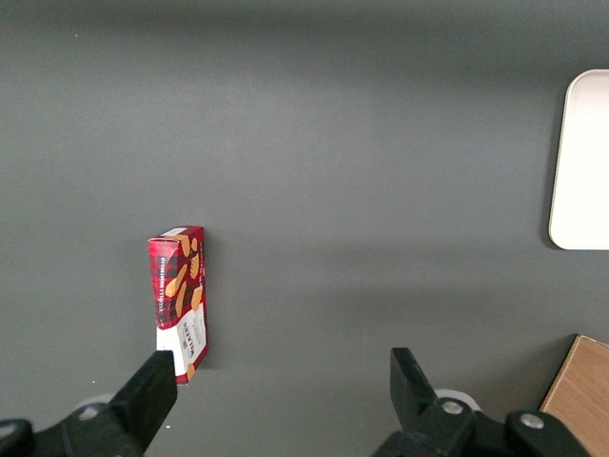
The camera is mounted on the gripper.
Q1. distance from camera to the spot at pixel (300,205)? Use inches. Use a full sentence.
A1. From the viewpoint of this photo, the spot at pixel (300,205) is 21.3 inches away.

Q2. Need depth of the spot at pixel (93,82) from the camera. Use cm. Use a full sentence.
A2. The distance between the lens and the spot at pixel (93,82) is 51.0 centimetres.

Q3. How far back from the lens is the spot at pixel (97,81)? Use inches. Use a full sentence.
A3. The spot at pixel (97,81) lies at roughly 20.1 inches from the camera.

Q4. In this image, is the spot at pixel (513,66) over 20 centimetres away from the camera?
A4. Yes.

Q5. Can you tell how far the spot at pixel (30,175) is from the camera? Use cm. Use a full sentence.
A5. From the lens, the spot at pixel (30,175) is about 52.8 centimetres away.

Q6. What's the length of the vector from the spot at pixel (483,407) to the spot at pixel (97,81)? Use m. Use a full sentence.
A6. The spot at pixel (483,407) and the spot at pixel (97,81) sit about 0.798 metres from each other.

